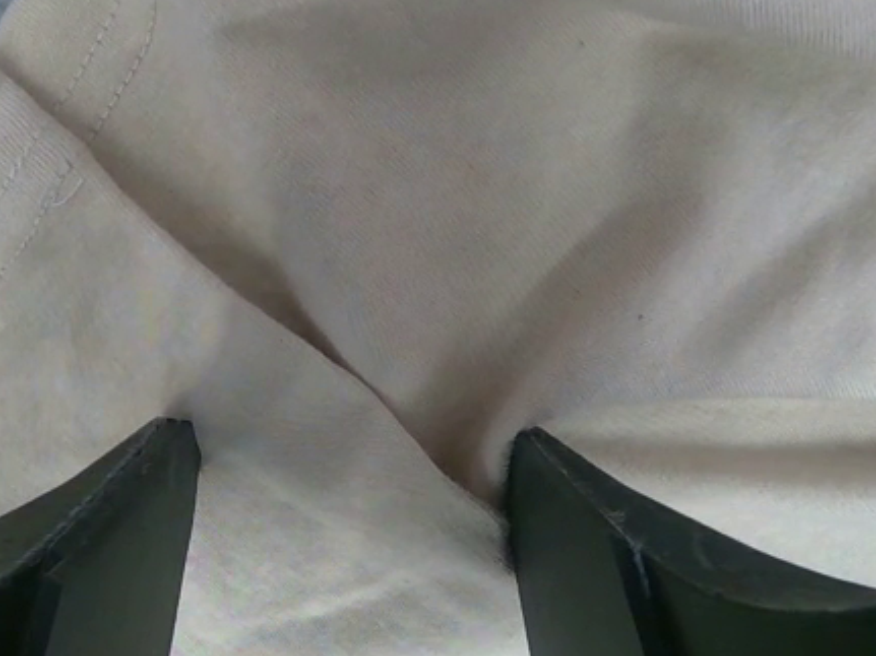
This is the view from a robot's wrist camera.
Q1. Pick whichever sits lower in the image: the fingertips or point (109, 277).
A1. The fingertips

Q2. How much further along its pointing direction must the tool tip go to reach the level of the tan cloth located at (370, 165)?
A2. 0.027 m

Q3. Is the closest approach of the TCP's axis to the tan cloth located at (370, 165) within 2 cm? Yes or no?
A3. No

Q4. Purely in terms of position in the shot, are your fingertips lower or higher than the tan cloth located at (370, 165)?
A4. Lower

